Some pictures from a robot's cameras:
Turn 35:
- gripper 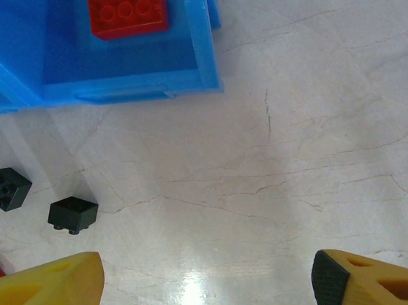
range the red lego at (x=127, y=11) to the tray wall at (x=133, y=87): 8 centimeters
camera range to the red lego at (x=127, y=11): 24 centimeters
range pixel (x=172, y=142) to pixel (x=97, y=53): 11 centimeters
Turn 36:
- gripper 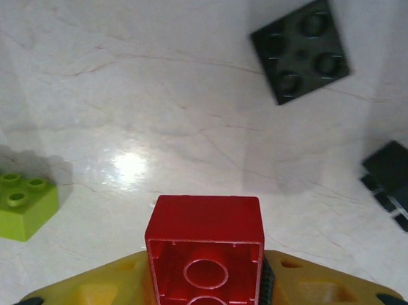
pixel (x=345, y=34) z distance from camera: 12 centimeters
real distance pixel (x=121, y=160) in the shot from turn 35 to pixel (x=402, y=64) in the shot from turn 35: 26 centimeters
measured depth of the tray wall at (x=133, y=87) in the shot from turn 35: 21 centimeters
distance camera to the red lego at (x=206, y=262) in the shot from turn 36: 8 centimeters
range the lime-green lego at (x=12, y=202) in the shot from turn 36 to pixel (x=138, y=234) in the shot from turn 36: 7 centimeters
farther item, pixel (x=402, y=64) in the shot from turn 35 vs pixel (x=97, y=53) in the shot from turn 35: pixel (x=97, y=53) in the shot from turn 35
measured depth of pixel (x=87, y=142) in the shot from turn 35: 28 centimeters
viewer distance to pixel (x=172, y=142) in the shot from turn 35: 27 centimeters
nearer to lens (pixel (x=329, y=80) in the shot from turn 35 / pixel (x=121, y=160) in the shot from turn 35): pixel (x=329, y=80) in the shot from turn 35
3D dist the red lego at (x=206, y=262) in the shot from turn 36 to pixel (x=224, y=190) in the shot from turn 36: 8 centimeters
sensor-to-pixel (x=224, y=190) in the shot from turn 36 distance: 16 centimeters
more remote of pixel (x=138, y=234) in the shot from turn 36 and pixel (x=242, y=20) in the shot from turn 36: pixel (x=138, y=234) in the shot from turn 36
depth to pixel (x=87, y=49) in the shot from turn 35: 27 centimeters
